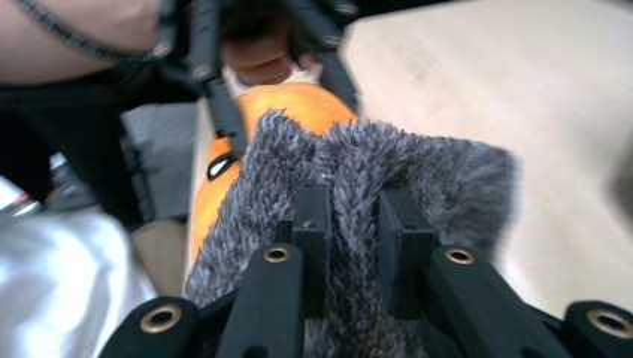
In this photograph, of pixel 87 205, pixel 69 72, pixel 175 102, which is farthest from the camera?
pixel 175 102

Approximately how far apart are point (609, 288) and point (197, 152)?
13.16 inches

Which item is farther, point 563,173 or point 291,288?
point 563,173

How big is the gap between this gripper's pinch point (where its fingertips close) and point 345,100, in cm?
6.3

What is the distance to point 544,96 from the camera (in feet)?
1.08

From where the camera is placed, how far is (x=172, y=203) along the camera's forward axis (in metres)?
1.19

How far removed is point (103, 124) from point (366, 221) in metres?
0.43

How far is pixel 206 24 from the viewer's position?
159mm

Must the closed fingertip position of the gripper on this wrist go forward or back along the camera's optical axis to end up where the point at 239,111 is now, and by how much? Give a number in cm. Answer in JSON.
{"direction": "forward", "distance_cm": 3.3}

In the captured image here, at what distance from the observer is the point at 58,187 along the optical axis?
1295mm

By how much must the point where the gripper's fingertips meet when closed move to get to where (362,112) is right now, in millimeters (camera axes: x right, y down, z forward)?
(40, -79, 228)

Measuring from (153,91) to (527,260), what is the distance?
1438 mm

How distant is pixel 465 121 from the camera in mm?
314

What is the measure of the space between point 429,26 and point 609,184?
0.33 metres

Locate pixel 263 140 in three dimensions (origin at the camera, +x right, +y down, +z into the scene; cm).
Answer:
(-1.5, -1.1, 9.2)

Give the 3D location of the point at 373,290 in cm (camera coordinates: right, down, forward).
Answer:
(1.5, 2.9, 8.6)

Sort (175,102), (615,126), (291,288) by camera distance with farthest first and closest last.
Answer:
(175,102), (615,126), (291,288)

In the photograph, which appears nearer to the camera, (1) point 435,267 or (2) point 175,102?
(1) point 435,267

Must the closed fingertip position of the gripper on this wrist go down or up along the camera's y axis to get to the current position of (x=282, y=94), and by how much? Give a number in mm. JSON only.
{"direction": "up", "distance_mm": 45}

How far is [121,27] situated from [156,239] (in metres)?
0.21

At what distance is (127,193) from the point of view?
0.49 meters

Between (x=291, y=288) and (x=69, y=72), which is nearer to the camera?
(x=291, y=288)

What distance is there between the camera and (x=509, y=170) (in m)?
0.10

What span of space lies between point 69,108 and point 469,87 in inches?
17.98

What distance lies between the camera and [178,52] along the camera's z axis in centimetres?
15.6

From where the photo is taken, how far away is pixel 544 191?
0.810 feet

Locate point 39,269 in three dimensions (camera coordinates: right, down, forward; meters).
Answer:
(-0.235, 0.076, 0.274)
